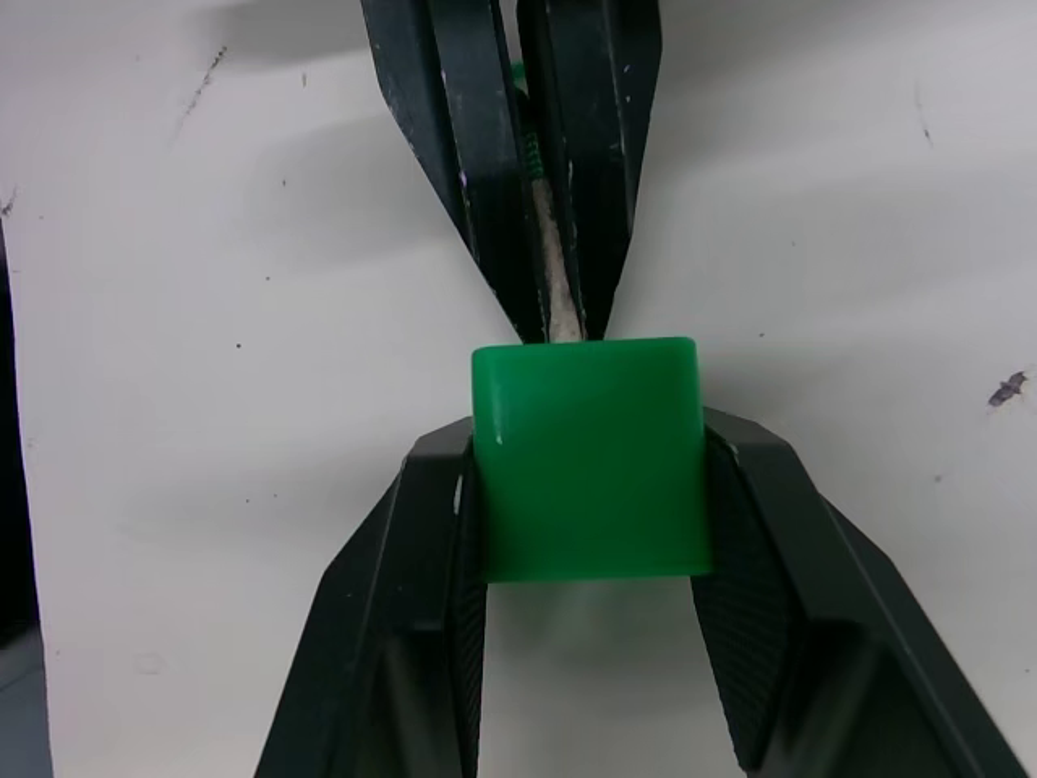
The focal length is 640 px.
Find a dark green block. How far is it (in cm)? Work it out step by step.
Pixel: (592, 459)
Endpoints: (585, 342), (595, 579)
Span in pixels = √((595 - 585)² + (579 - 342)²) = 237 px
Physical span ≈ 2.9 cm
Depth = focal length · physical span / span in pixels = 640 · 2.9 / 237 = 7.8 cm
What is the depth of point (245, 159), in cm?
12.1
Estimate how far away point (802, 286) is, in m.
0.106
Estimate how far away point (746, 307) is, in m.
0.105
